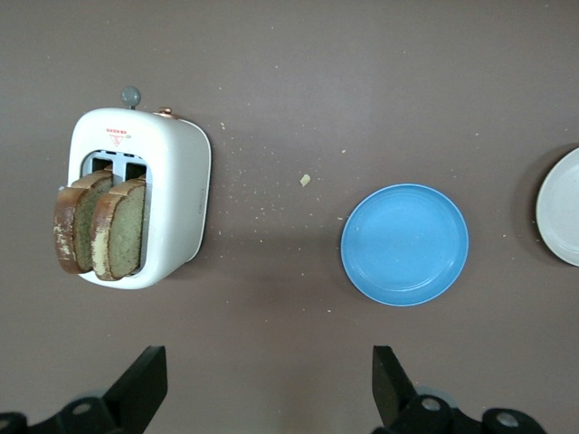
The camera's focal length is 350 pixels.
> If you pull the toaster toward the centre of the photo, on which side of it are you, left or right?
right
> Would a sideways shift to the camera's right take the gripper toward or away from the toaster?
away from
